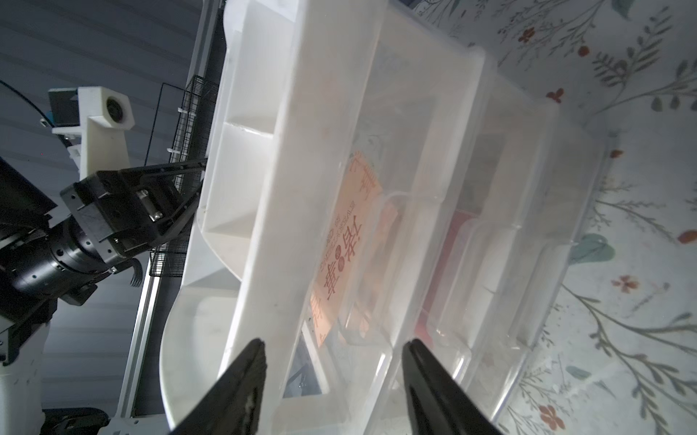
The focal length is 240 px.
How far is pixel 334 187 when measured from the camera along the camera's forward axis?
0.101 metres

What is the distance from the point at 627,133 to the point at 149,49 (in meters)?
0.759

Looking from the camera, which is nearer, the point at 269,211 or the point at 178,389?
the point at 269,211

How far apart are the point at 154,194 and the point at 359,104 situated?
20.7cm

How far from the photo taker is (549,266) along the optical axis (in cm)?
19.3

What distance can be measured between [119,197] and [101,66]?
503 millimetres

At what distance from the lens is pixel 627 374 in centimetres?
14.8

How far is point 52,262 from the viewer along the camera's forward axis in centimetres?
20.3

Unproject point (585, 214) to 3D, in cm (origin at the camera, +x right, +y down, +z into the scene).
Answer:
(18.3, 0.0, 18.0)

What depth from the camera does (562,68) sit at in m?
0.213

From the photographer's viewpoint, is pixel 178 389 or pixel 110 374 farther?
pixel 110 374

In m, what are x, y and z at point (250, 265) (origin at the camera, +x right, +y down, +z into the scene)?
(-0.034, 0.019, 0.095)

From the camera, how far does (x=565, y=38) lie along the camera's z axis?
8.41 inches

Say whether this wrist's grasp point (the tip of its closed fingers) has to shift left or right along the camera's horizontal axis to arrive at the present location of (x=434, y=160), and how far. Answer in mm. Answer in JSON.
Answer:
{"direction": "right", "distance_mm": 47}

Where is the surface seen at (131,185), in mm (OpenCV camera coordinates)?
(-173, -23, 205)

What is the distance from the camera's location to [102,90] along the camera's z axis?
0.203 m

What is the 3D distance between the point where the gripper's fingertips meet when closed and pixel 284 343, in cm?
2.7

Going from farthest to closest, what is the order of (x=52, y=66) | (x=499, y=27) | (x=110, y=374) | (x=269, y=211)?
(x=110, y=374), (x=52, y=66), (x=499, y=27), (x=269, y=211)

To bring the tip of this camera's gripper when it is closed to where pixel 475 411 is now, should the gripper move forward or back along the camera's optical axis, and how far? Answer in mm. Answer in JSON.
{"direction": "back", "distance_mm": 34}

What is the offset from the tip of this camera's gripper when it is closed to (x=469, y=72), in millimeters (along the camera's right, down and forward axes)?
(60, -111, 17)

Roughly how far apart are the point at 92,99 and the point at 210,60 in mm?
461

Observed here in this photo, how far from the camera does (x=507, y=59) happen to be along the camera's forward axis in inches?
10.21

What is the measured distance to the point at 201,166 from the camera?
21.8 cm

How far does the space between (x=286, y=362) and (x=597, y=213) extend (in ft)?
0.744

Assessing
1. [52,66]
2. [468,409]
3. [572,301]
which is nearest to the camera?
[468,409]

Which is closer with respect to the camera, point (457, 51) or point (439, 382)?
point (439, 382)

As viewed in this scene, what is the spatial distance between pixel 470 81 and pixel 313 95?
75 mm
